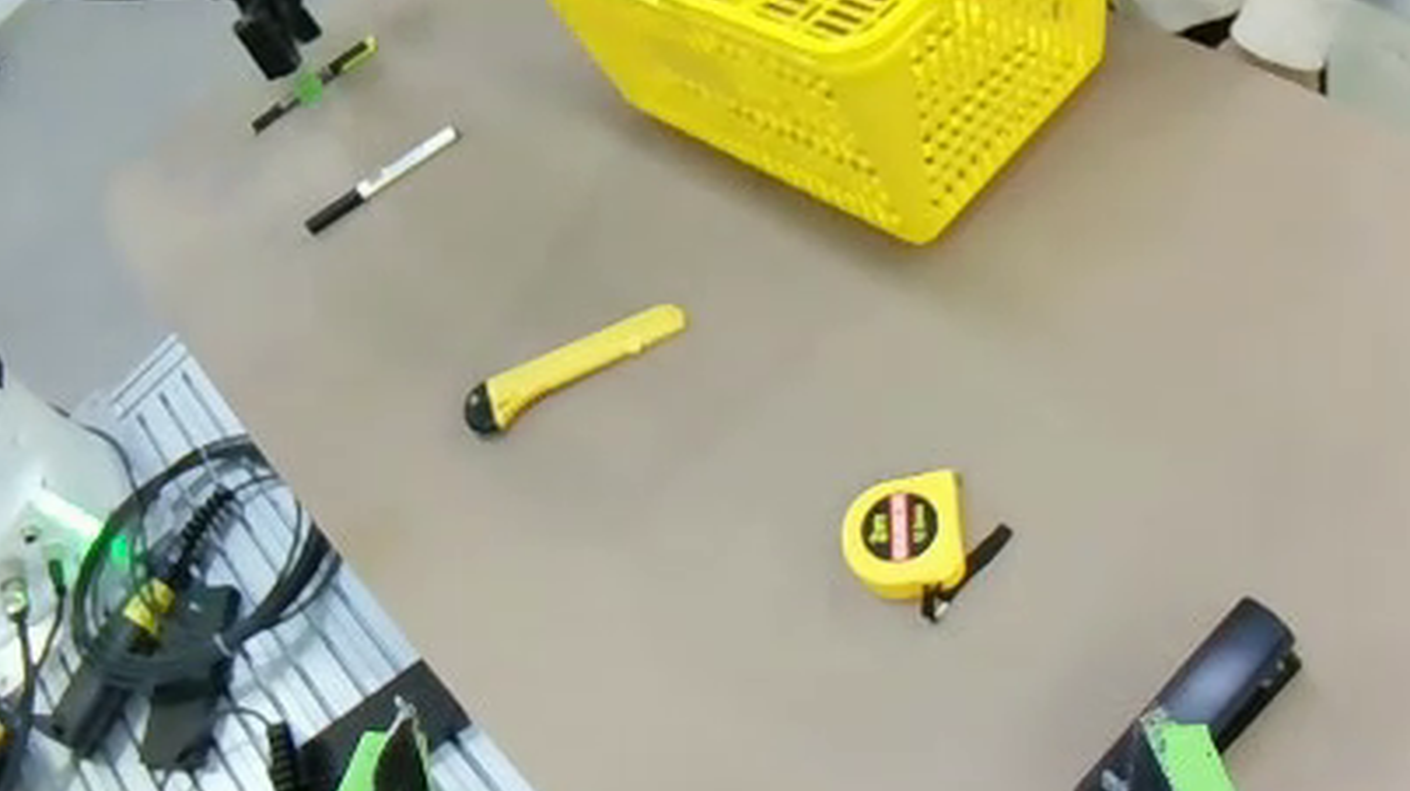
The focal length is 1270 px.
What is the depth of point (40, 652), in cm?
91.7
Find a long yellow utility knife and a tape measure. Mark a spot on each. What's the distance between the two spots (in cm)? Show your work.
Long yellow utility knife: pixel (495, 404), depth ≈ 74.6 cm
Tape measure: pixel (904, 523), depth ≈ 61.3 cm
Offset in the image plane ≈ 23.5 cm
Depth offset = 74.6 − 61.3 = 13.3 cm
Total distance = √(offset in the image plane² + depth offset²) = √(23.5² + 13.3²) = 27.0 cm
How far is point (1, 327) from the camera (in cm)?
264.7
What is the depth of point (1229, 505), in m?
0.59
